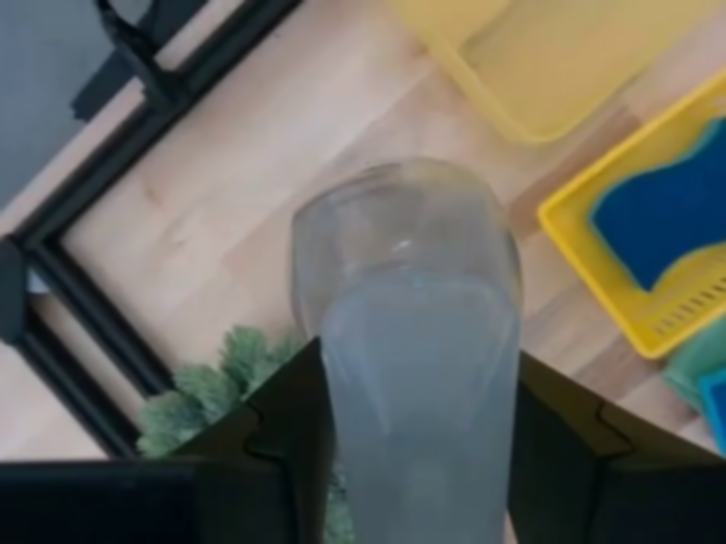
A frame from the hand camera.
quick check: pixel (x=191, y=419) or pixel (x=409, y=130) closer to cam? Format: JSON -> {"value": "pixel (x=191, y=419)"}
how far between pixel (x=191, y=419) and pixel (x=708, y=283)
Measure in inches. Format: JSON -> {"value_in": 12.5}
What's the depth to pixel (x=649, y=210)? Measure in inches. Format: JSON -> {"value_in": 12.4}
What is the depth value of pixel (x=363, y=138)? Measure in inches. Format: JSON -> {"value_in": 13.6}
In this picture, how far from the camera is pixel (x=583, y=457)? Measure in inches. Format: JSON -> {"value_in": 2.5}
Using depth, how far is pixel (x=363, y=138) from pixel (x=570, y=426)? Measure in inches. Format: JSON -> {"value_in": 11.9}
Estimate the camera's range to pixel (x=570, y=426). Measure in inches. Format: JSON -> {"value_in": 2.6}
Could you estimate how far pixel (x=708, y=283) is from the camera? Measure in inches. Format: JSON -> {"value_in": 11.8}
